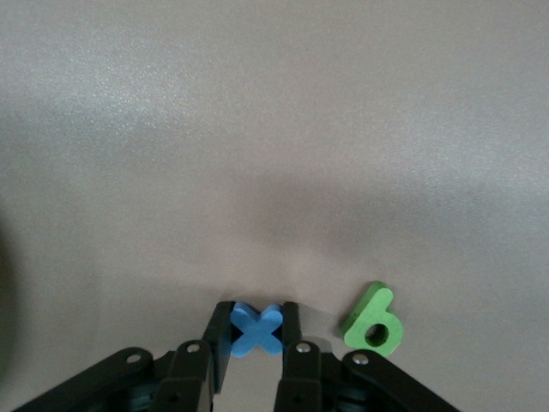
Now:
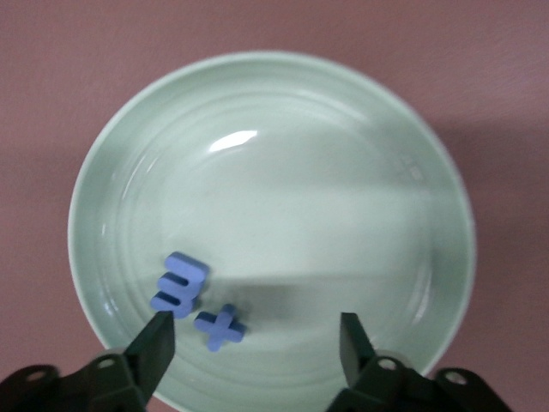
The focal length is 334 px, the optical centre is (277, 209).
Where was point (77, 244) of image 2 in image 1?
out of view
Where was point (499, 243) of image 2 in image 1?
[57, 326]
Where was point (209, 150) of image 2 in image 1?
out of view
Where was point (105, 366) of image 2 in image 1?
on the gripper
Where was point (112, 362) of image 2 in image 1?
on the gripper
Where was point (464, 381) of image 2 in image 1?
on the gripper
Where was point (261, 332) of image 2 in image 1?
out of view
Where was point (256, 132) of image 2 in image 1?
out of view
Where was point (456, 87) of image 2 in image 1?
[10, 143]
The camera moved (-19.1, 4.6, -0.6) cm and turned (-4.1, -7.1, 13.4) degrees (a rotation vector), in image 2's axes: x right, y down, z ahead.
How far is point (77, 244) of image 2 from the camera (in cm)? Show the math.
Same point in image 1: out of view, so can't triangulate
Estimated depth ≈ 16.8 cm
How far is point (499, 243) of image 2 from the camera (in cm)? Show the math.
Same point in image 1: (57, 326)
Lens distortion: small
Without the rotation = (57, 326) rotated by (4.1, 7.1, -13.4) degrees = (143, 332)
Shift in x = 143 - 499 = -356 px
Pixels from centre = 143 - 277 = -134 px
Depth = (focal length * move right - pixels from centre * move ahead) / shift = (334 * (-19.1) - (-134) * (-0.6)) / (-356) = (-6379.4 - 80.4) / (-356) = -6459.8 / (-356) = 18.1 cm
